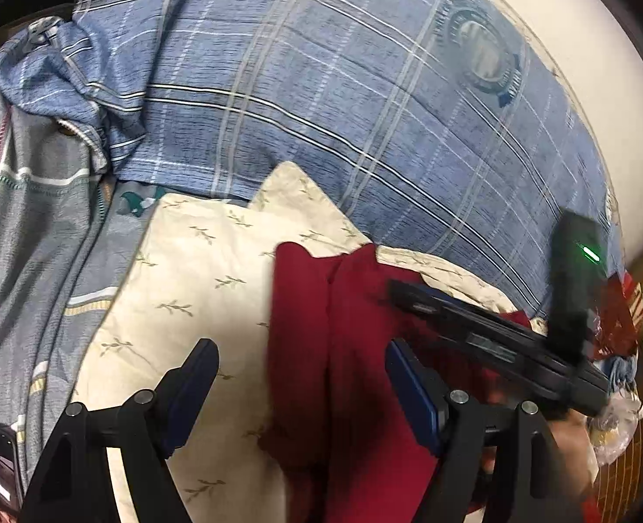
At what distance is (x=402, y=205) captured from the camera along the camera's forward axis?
0.982 ft

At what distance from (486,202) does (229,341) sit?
0.353m

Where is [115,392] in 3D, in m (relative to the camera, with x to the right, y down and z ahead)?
(-0.115, 0.074, 0.105)

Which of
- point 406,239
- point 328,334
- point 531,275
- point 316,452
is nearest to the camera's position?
point 316,452

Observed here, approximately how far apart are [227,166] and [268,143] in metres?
0.052

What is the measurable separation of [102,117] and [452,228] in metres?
0.423

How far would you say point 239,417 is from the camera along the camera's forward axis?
130 millimetres

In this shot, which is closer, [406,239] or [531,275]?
[406,239]

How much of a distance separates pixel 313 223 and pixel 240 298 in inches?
4.41

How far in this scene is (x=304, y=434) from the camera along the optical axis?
0.122m

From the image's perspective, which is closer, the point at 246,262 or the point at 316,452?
the point at 316,452

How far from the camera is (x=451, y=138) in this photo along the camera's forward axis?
27.2 centimetres

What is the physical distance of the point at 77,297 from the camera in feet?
0.428

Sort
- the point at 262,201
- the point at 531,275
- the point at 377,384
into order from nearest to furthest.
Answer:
the point at 377,384, the point at 262,201, the point at 531,275

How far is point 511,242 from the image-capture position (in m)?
0.353

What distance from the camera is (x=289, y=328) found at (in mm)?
155

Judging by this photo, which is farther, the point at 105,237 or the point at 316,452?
the point at 105,237

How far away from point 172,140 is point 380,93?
223 mm

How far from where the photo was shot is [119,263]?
0.517 ft

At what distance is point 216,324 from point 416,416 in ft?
0.441

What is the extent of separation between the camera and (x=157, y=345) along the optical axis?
0.135 metres

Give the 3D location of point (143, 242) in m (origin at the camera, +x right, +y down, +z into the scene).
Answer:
(-0.143, -0.017, 0.184)

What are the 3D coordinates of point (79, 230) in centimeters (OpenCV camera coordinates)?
(-20.2, -2.9, 15.7)
